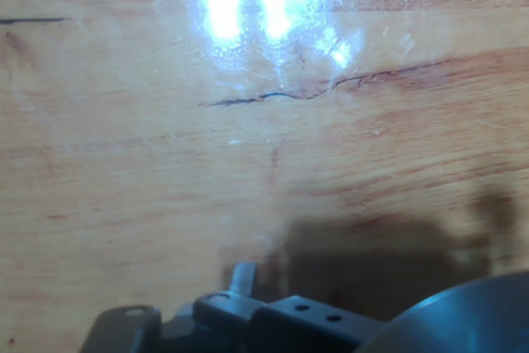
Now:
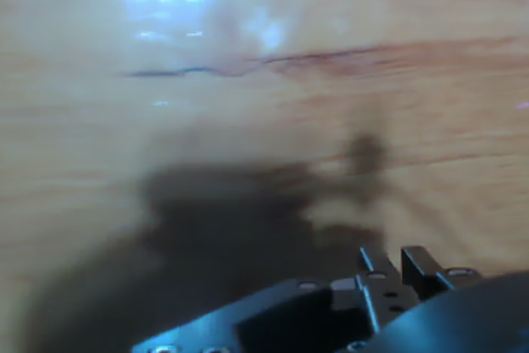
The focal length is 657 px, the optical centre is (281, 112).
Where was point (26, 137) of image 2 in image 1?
[123, 169]
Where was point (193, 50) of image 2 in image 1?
[267, 77]
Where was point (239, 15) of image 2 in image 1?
[308, 41]
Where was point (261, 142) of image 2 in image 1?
[339, 160]
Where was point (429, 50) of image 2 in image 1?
[499, 58]
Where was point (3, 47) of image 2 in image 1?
[100, 88]
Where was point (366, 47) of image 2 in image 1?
[434, 60]
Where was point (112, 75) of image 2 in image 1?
[196, 106]
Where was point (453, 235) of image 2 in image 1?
out of view
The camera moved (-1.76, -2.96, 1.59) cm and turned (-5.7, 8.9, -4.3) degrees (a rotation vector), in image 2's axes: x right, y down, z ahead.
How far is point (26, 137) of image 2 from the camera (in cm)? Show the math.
Match in image 1: (123, 169)
Lens distortion: small
Without the rotation = (123, 169) rotated by (5.7, -8.9, 4.3) degrees = (9, 88)
Shift in y = 88 - 137 = -49 px
Pixels from centre = 88 - 112 = -24 px
Depth = (focal length * move down - pixels from centre * move ahead) / shift = (657 * (-2.96) - (-24) * 1.59) / (-49) = (-1944.72 - (-38.16)) / (-49) = -1906.56 / (-49) = 38.9 cm
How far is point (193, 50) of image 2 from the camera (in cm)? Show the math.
Match in image 1: (267, 77)
Lens distortion: small
Without the rotation = (267, 77) rotated by (5.7, -8.9, 4.3) degrees = (168, 5)
Shift in y = 5 - 50 = -45 px
Pixels from centre = 5 - 112 = -107 px
Depth = (focal length * move down - pixels from centre * move ahead) / shift = (657 * (-2.96) - (-107) * 1.59) / (-45) = (-1944.72 - (-170.13)) / (-45) = -1774.59 / (-45) = 39.4 cm
